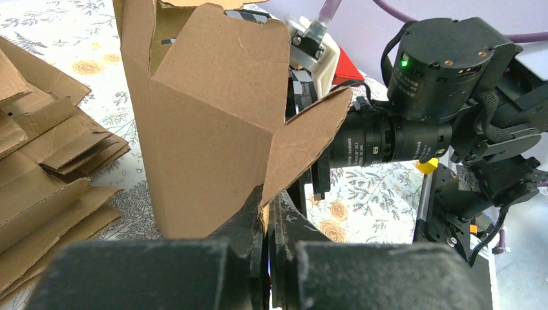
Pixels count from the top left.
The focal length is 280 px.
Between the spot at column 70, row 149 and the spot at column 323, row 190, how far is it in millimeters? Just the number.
243

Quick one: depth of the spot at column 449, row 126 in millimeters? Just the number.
224

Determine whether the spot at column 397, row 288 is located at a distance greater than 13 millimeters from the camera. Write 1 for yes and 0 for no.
1

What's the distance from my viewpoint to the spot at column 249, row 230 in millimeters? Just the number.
85

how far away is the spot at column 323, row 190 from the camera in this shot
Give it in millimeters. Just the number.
252

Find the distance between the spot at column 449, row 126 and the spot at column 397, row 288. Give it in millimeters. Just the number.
237

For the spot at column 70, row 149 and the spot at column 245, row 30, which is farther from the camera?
spot at column 70, row 149

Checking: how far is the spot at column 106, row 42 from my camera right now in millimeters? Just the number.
439

